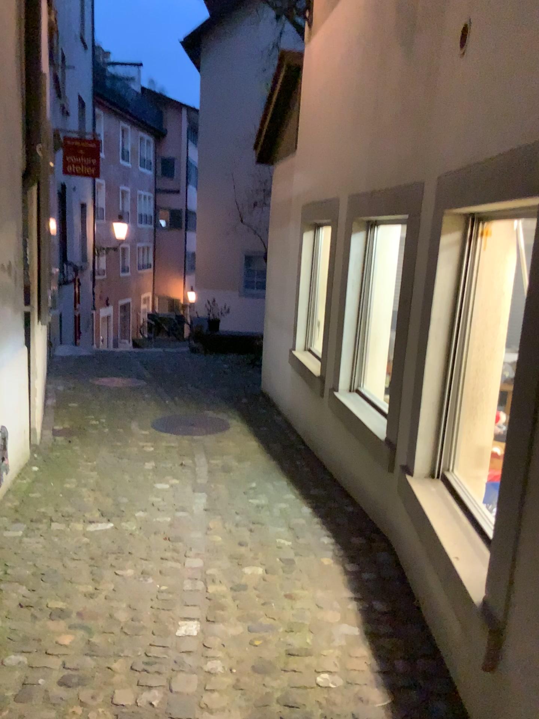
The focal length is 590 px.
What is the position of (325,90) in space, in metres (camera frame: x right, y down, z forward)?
(0.44, -2.00, 4.50)

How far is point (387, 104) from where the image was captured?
10.4ft

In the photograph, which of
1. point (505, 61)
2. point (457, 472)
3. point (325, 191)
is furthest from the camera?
point (325, 191)

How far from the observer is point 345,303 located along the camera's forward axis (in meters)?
4.09

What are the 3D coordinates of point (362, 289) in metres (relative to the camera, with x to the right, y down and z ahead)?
(0.62, -0.41, 3.92)

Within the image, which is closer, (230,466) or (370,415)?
(370,415)

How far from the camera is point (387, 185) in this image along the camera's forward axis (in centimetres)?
316

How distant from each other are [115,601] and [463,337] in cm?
181

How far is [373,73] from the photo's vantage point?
3396 mm

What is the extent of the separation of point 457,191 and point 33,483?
2.87 meters

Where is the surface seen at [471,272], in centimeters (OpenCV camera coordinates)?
(87, -34, 251)

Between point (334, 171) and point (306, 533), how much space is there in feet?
8.31

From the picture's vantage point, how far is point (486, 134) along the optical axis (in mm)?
1938

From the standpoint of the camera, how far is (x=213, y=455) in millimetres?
4309

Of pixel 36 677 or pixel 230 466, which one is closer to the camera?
pixel 36 677

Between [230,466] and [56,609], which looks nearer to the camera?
[56,609]

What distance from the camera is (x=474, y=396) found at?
8.34ft

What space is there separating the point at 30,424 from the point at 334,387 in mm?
2108

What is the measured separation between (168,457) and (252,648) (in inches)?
87.8

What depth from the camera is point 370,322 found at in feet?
12.3

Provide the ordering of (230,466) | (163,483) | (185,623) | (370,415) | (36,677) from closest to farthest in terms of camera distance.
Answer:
(36,677) < (185,623) < (370,415) < (163,483) < (230,466)

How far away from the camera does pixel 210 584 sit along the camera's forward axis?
2.50m

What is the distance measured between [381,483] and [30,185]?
2841 mm
